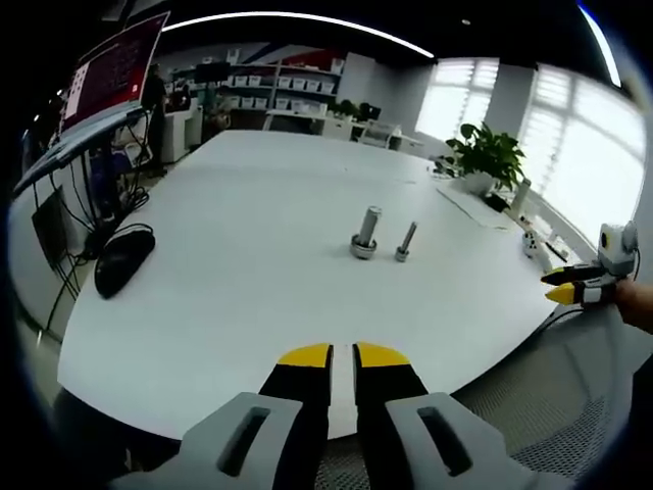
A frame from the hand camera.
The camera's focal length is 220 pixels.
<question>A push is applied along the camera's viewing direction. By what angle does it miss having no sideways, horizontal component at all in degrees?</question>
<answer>about 53 deg</answer>
